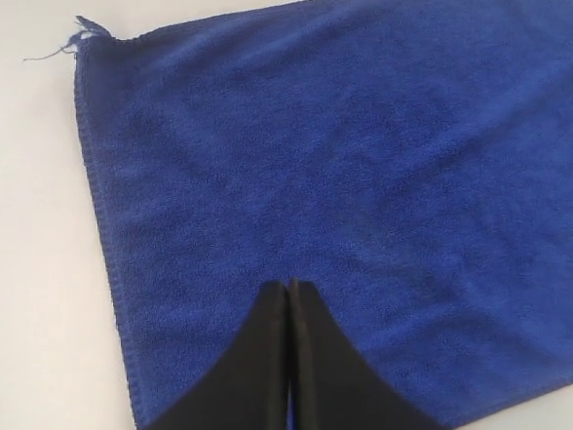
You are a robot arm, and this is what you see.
A straight line from the blue towel at column 341, row 153 to point column 267, row 167 would be 5 centimetres long.
The distance separating point column 83, row 369 and point column 532, row 227 is roughly 28 centimetres.
Subtracting the depth of point column 203, row 404 from that of the blue towel at column 341, row 153 gives 24 centimetres.
The estimated depth of point column 269, row 137 from the camera is 30 centimetres.
The range from the camera to point column 496, row 165 is 32 centimetres.
Point column 136, row 73 lies at roughly 30 centimetres from the camera.
From the lens, point column 83, row 369 is about 26 centimetres away.
The 3D distance between point column 496, row 165 and point column 269, row 137 comes to 15 centimetres.
